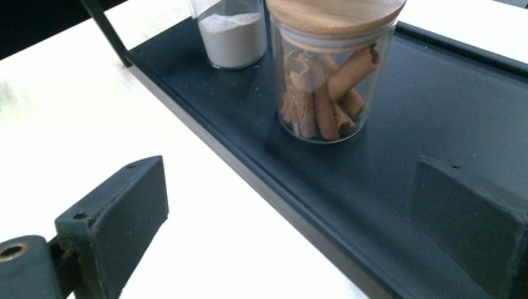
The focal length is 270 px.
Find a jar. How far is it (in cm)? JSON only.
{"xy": [229, 19], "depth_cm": 20.5}
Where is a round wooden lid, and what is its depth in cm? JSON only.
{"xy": [341, 19], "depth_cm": 11.7}
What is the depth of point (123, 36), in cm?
31.3
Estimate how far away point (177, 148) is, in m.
0.21
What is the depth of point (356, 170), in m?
0.17
